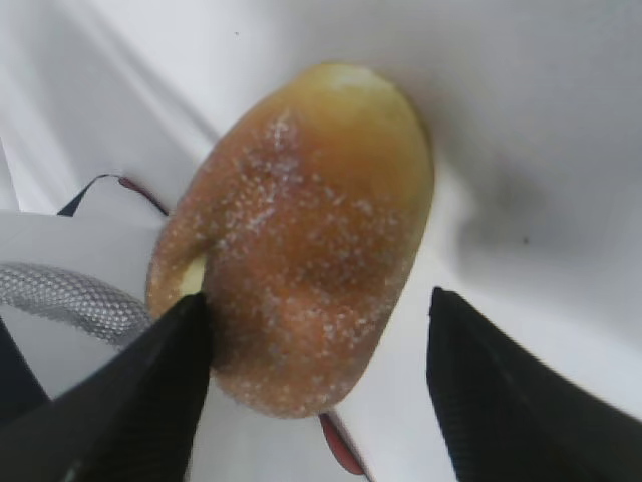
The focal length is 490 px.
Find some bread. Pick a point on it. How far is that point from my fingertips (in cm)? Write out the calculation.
Where the fingertips would meet: at (318, 326), depth ≈ 12.1 cm
Bread: at (302, 242), depth ≈ 10.2 cm
Forward = object depth - fingertip depth = 10.2 - 12.1 = -1.9 cm
Right of the fingertips ≈ -0.3 cm
Down from the fingertips ≈ -2.1 cm
Total distance = √(forward² + right² + down²) = √((-1.9)² + (-0.3)² + (-2.1)²) = 2.8 cm
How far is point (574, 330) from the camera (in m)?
0.13
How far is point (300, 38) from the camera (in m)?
0.14
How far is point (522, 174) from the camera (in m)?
0.11
